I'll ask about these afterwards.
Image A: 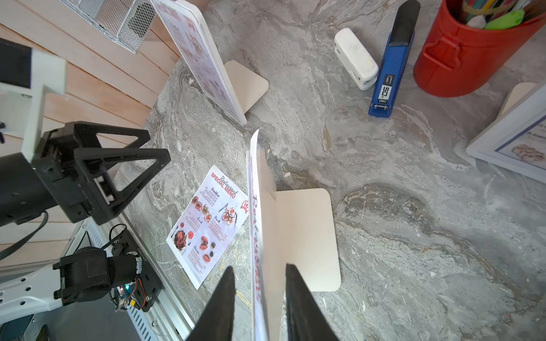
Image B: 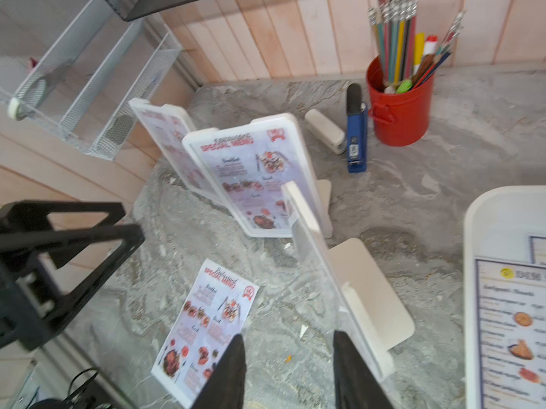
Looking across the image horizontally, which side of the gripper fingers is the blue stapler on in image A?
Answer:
right
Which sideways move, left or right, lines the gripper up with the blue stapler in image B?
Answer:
right
